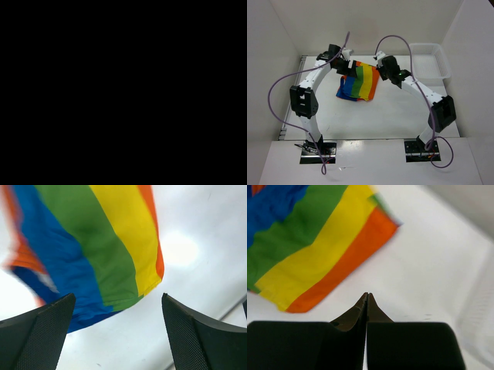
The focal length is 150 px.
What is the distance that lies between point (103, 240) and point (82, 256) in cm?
4.1

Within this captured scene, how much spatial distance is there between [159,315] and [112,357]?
0.153 meters

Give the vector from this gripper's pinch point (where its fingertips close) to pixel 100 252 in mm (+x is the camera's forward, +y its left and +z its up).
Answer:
(93, 32, 60)

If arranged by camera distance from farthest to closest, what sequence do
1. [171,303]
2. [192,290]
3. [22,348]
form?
[192,290], [171,303], [22,348]

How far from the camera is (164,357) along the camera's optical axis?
41.8 centimetres

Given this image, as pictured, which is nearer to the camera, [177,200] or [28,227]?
[28,227]

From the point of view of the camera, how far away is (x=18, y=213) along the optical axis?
8.45 inches

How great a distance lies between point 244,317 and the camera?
1.634 ft

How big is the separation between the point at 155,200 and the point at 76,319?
11.15 inches

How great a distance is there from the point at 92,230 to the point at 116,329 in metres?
0.225

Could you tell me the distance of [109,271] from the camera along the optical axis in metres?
0.248

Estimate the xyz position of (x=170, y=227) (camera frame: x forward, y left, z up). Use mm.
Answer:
(333, -102, 115)

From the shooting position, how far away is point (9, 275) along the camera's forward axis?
0.250m

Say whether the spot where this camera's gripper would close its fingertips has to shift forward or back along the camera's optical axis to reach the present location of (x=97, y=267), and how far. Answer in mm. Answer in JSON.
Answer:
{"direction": "forward", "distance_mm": 93}

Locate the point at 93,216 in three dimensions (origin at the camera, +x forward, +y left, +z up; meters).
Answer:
(0.230, 0.048, 0.096)

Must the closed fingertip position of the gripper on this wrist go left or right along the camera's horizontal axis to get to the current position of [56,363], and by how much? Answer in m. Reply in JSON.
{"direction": "left", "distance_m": 0.043}

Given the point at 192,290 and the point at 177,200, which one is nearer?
the point at 177,200

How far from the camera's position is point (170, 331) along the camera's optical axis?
0.387 ft

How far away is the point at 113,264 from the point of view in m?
0.247

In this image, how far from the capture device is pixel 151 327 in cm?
38.0

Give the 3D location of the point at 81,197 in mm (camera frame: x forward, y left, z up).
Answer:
(216, 62, 118)

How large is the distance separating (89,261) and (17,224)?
0.390ft

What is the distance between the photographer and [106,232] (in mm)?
243

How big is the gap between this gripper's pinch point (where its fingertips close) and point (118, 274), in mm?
108

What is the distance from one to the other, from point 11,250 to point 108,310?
19.0cm

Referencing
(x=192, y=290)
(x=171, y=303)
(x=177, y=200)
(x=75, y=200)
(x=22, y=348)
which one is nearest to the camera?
(x=22, y=348)

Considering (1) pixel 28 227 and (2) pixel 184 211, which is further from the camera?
(2) pixel 184 211
